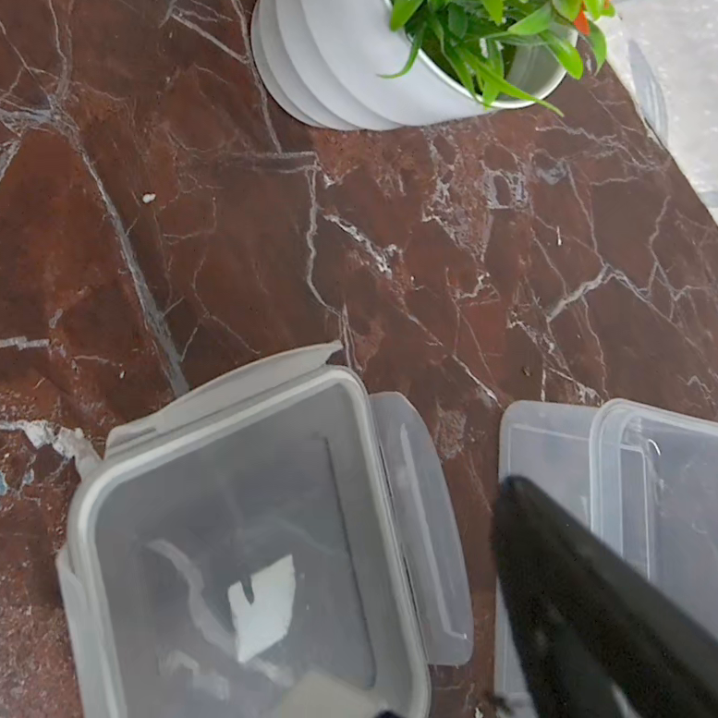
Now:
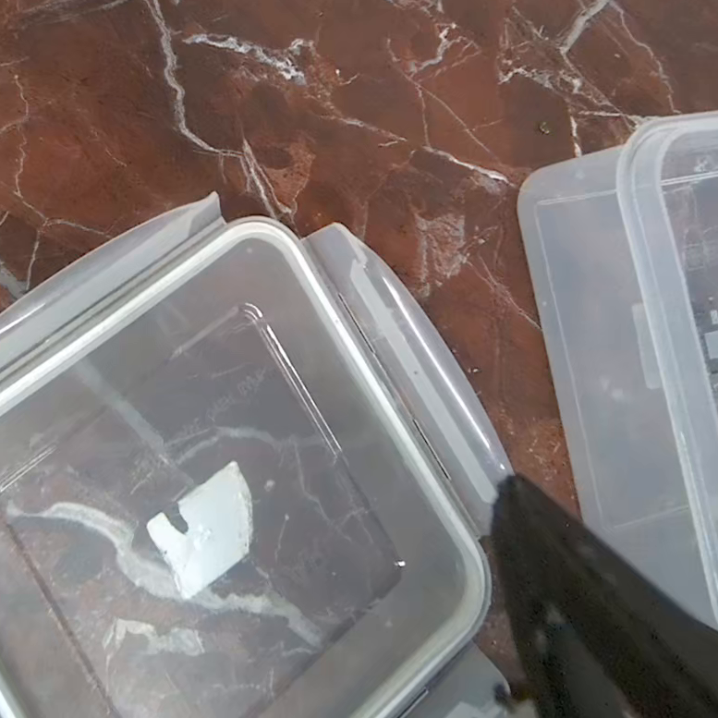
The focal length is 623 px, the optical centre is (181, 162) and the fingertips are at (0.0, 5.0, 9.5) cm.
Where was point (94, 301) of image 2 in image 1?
[241, 397]
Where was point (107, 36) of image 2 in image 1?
[278, 193]
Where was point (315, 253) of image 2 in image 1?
[375, 409]
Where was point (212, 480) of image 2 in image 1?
[274, 565]
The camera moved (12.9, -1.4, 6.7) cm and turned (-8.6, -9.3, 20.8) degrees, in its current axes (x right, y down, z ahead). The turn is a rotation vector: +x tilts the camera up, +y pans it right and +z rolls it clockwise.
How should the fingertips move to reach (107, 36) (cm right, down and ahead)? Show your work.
Same point in image 1: (278, 193)
Lens distortion: small
Without the rotation = (278, 193) rotated by (8.6, 9.3, -20.8) degrees = (372, 43)
Parallax in x = 372 - 107 = 265 px
Pixels from centre = 372 - 181 = 191 px
Depth = (focal length * move right - pixels from centre * move ahead) / parallax = (623 * 12.9 - 191 * 6.7) / 265 = (8036.7 - 1279.7) / 265 = 6757 / 265 = 25.5 cm
Right of the camera: about -3.0 cm
Down from the camera: about -4.8 cm
Offset = (right, down, depth) - fingertips = (-3.0, -4.8, 25.5) - (0.0, 5.0, 9.5) = (-3.0, -9.8, 16.0) cm
Is that point where the fingertips would close? no
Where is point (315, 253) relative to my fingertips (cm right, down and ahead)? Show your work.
Same point in image 1: (375, 409)
Lens distortion: small
Without the rotation = (375, 409) rotated by (8.6, 9.3, -20.8) degrees = (544, 217)
Parallax in x = 544 - 315 = 229 px
Pixels from centre = 544 - 181 = 363 px
Depth = (focal length * move right - pixels from centre * move ahead) / parallax = (623 * 12.9 - 363 * 6.7) / 229 = (8036.7 - 2432.1) / 229 = 5604.6 / 229 = 24.5 cm
Right of the camera: about 5.3 cm
Down from the camera: about 3.4 cm
Offset = (right, down, depth) - fingertips = (5.3, 3.4, 24.5) - (0.0, 5.0, 9.5) = (5.3, -1.6, 15.0) cm
Is that point where the fingertips would close? no
